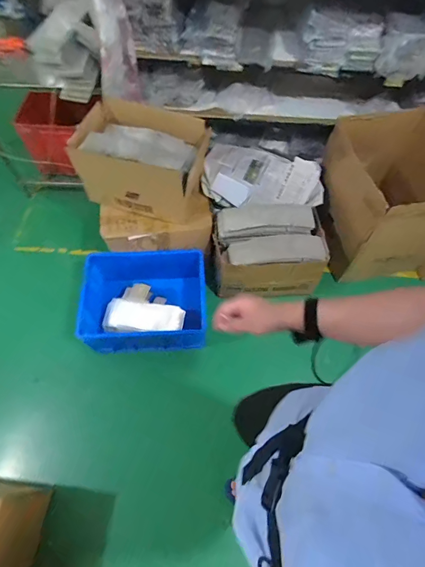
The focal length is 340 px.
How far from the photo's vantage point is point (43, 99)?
70.08 inches

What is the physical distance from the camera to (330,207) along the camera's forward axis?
1.980 meters

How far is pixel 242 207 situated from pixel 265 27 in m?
0.806

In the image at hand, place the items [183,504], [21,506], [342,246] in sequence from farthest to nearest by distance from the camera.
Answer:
[342,246], [183,504], [21,506]

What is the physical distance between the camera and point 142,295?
1.715m

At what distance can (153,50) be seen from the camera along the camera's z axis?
1.637 meters

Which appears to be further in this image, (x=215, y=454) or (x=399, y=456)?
(x=215, y=454)

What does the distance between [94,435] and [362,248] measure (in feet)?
6.151

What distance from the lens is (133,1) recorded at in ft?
4.777

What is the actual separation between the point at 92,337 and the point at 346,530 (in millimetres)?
1485

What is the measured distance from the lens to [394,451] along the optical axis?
0.258 metres

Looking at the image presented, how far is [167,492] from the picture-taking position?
141.9 cm

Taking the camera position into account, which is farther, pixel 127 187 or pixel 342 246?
pixel 342 246

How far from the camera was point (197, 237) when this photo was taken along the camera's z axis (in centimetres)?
172.7

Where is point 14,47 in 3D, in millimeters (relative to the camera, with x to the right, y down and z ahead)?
(-973, -1155, 1678)

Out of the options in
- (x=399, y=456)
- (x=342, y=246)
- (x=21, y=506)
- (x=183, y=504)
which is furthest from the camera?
(x=342, y=246)

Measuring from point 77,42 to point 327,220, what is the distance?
1.464m

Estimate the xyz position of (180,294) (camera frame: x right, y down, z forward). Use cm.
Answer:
(-17.1, 6.2, 185.5)

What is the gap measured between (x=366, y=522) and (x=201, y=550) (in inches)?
53.65

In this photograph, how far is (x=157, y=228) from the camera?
1.684m

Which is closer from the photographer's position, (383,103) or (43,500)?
(43,500)

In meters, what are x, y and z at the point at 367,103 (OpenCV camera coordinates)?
(0.990, -1.149, 2.187)

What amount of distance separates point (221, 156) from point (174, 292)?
85.7 cm
